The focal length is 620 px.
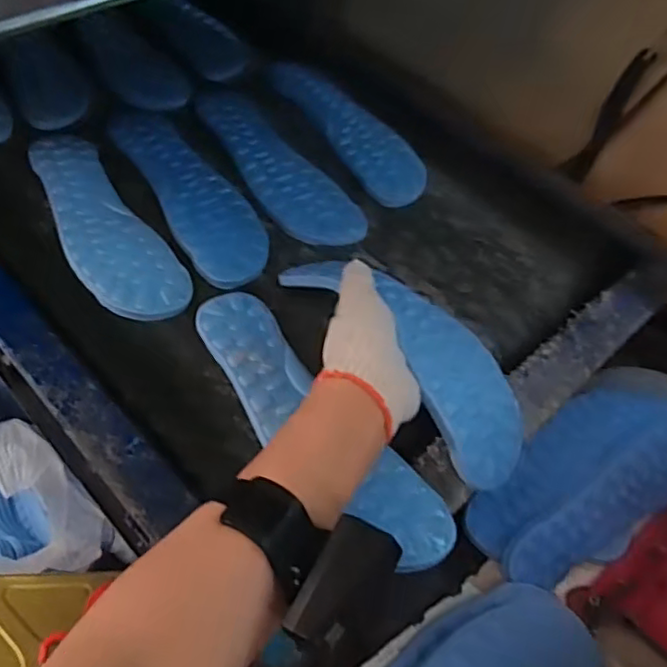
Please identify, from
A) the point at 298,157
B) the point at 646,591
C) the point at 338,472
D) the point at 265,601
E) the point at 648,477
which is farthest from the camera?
the point at 298,157

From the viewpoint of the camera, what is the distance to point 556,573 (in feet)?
1.818

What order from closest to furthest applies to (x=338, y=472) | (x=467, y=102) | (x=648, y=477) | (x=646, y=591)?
(x=338, y=472) → (x=646, y=591) → (x=648, y=477) → (x=467, y=102)

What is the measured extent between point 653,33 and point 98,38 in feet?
1.869

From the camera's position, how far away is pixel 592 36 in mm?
655

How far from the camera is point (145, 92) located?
2.248 ft

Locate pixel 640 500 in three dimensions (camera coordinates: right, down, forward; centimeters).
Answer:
(25.6, 14.7, 60.0)

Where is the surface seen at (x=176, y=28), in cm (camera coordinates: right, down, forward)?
(-20.4, -38.5, 77.7)

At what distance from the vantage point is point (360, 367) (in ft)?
1.433

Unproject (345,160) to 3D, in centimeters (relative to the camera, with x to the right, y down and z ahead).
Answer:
(0.5, -18.2, 67.9)

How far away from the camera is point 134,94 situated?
0.677 m

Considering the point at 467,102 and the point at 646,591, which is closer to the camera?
the point at 646,591

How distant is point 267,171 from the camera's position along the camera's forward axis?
0.649 m

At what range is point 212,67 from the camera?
75.1 centimetres

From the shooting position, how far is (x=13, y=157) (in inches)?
23.77

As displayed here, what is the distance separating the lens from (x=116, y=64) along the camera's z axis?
701mm

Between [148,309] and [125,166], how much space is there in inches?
7.26

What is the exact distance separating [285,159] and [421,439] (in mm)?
330

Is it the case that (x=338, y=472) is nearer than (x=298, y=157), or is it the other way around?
(x=338, y=472)

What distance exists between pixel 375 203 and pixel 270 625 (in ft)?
1.489

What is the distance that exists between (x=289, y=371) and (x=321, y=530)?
0.178 m

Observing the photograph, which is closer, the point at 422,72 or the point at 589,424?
the point at 589,424

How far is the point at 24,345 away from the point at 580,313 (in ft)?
1.617
